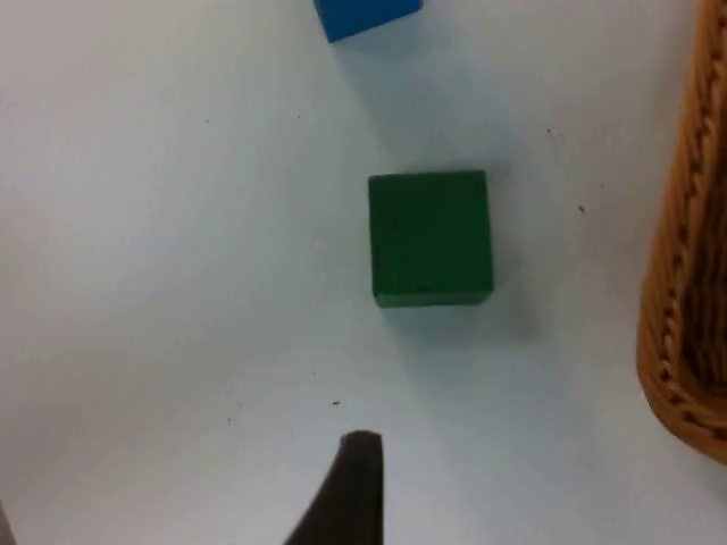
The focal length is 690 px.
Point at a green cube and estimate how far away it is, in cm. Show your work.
Position in the image: (431, 237)
Opposite edges: (371, 241), (491, 236)
Size in the image = sqrt((491 - 371)**2 + (241 - 236)**2) = 120 px
True size ~ 4.8 cm
Distance = focal length * true size / size in the image = 690 * 4.8 / 120 = 27.6 cm
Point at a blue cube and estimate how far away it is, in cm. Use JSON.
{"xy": [366, 17], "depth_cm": 33.0}
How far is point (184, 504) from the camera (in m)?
0.311
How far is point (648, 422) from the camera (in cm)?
30.7
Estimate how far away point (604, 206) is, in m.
0.322
